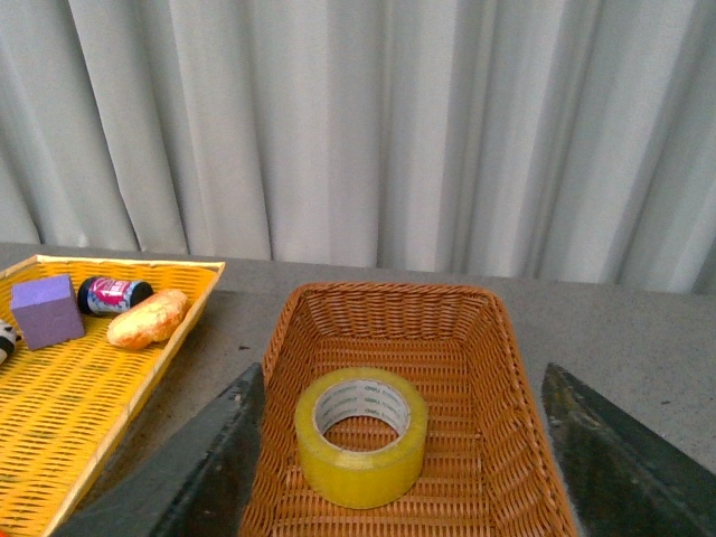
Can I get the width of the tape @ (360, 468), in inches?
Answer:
4.0
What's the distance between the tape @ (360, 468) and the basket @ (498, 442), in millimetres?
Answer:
129
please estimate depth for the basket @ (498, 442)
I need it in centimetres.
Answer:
38.0
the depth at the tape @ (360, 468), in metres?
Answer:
0.329
